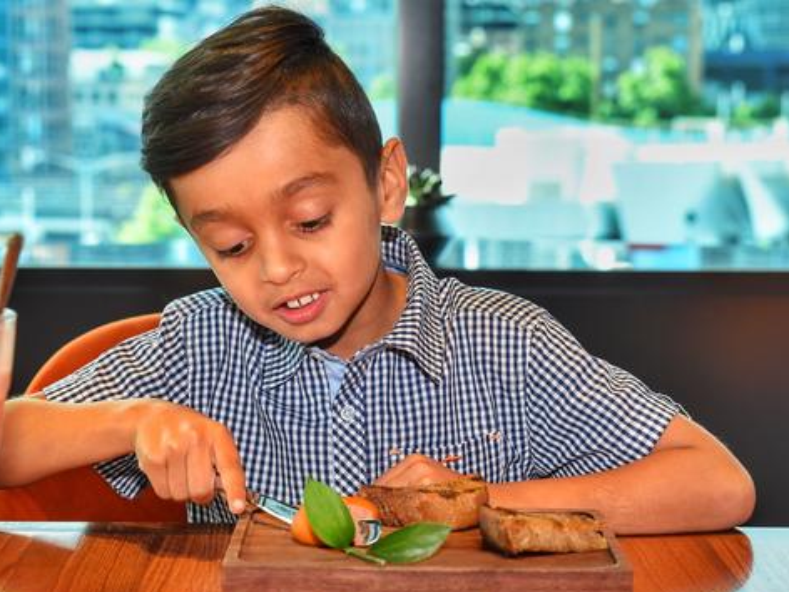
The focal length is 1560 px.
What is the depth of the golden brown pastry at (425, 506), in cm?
125.0
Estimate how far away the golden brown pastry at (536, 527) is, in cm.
115.1
